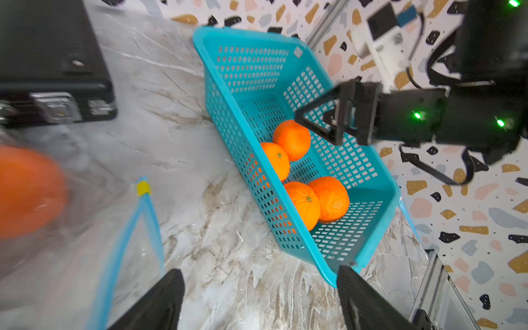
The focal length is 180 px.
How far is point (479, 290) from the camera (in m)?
0.48
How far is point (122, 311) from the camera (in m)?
0.18
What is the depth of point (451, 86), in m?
0.19
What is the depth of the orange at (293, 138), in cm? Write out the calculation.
Actual size ~ 6.7 cm
Edge pixels: (280, 123), (306, 153)
Size in pixels = sqrt((306 - 280)**2 + (153 - 123)**2) = 40 px
Distance from the camera = focal length * actual size / size in pixels = 180 * 6.7 / 40 = 30.1 cm
